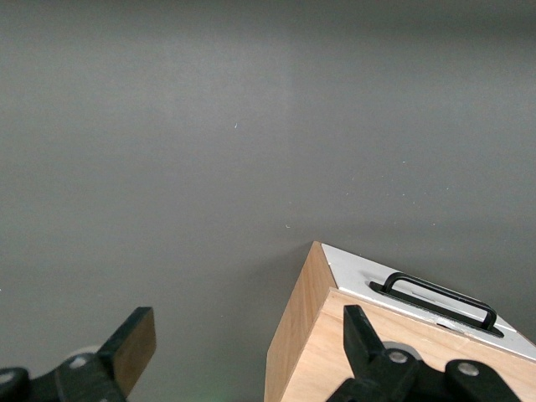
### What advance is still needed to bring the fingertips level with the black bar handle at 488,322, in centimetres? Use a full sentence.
Counting only the direction the gripper points, the black bar handle at 488,322 is ahead of the jaw tips by 27.1 cm.

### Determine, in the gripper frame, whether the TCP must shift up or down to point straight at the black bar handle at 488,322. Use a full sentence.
In gripper coordinates, the vertical direction toward the black bar handle at 488,322 is down.

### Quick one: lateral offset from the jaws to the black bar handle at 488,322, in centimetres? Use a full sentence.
Laterally, the black bar handle at 488,322 lies away from the gripper tips by 31.2 cm to the right.

